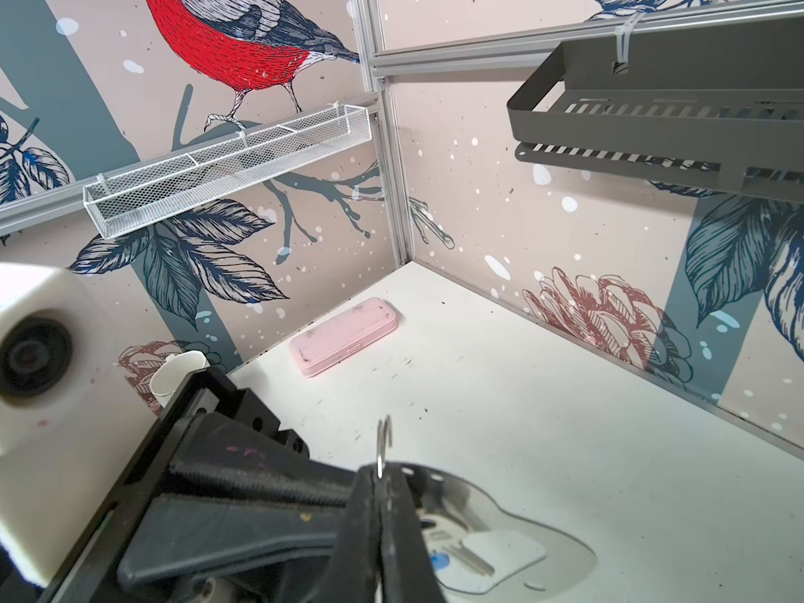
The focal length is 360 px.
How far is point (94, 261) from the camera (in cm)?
57.1
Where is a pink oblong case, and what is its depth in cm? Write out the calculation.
Position in the image: (351, 330)
Endpoints: (295, 361), (391, 309)
Apparent size = √((391 − 295)² + (361 − 309)²) = 109 px
Physical size ≈ 20.4 cm
Depth = focal length × physical size ÷ apparent size = 360 × 20.4 ÷ 109 = 67.4 cm
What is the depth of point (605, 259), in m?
0.546
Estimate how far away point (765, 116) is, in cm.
31.1
